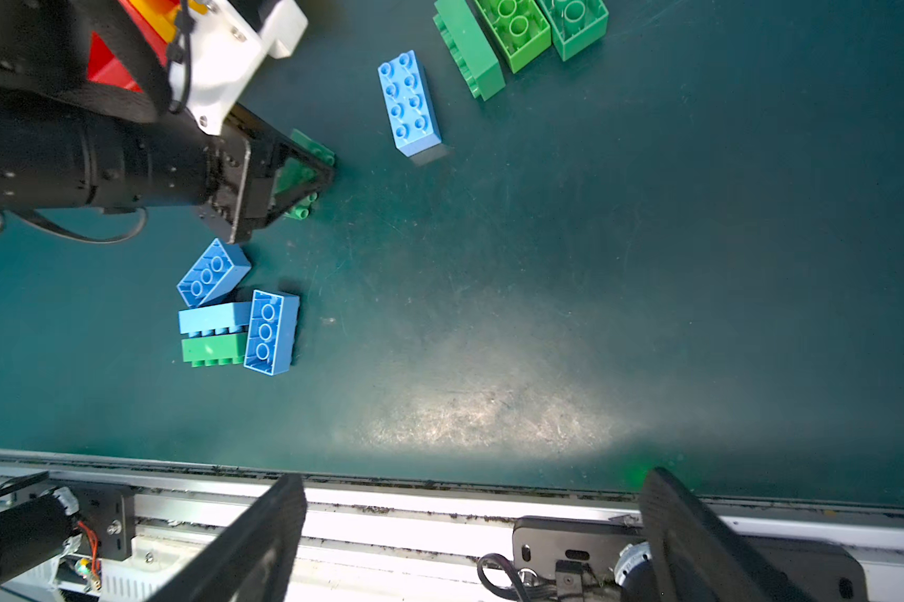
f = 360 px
Would a left-to-right scan of this photo reach the green brick located at [474, 55] before the blue brick located at [274, 307]?
No.

If x increases rightward in the image, is the image x of the blue brick located at [274, 307] minus the image x of the green brick located at [474, 55] negative or positive?
Negative.

If you scatter-plot the objects' pixel coordinates on matplotlib's default y-up axes without inverting them, which of the light blue lego located at [403, 86] or the blue brick located at [274, 307] is plotted lower?
The light blue lego.

